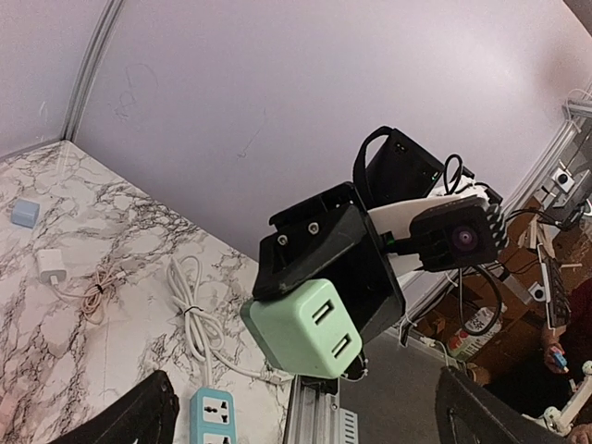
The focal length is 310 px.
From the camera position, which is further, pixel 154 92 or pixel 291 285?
pixel 154 92

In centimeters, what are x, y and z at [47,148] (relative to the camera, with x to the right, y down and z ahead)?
(-58.2, -18.3, 53.6)

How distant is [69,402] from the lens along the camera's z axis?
9.69 inches

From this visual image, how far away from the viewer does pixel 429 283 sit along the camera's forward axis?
0.728m

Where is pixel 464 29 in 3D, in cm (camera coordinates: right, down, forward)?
(33.3, -40.7, 49.0)

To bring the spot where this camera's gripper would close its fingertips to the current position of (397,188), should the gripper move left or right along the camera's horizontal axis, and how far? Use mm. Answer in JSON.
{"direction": "right", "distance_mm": 78}

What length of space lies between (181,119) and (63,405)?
579 millimetres

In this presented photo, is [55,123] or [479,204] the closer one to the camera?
[479,204]

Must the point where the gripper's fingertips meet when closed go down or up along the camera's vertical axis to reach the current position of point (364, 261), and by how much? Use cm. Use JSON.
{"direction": "up", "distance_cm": 3.3}

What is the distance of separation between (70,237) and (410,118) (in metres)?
0.669

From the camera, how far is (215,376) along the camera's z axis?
39.9 cm

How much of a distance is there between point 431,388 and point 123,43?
1.091m

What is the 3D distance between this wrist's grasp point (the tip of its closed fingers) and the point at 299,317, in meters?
0.029

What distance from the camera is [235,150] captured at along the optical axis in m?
0.642

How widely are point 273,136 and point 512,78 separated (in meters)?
0.542

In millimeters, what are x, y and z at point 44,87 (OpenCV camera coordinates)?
(-554, -304, 468)

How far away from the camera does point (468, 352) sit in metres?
0.826

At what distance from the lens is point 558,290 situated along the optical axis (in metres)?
0.514

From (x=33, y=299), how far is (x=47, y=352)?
8.4cm

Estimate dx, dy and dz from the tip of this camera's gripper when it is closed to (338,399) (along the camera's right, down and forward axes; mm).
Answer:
(61, 241, 390)

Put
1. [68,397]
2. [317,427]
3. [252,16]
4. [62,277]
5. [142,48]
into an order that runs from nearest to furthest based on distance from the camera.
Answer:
1. [68,397]
2. [62,277]
3. [317,427]
4. [252,16]
5. [142,48]

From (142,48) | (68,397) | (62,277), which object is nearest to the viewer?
(68,397)

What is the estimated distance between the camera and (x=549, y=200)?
59.0 centimetres

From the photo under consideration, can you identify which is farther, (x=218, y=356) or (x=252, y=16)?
(x=252, y=16)

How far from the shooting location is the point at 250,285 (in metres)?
0.613

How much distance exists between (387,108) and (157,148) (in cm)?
51.0

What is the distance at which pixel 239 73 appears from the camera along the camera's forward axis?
0.575 metres
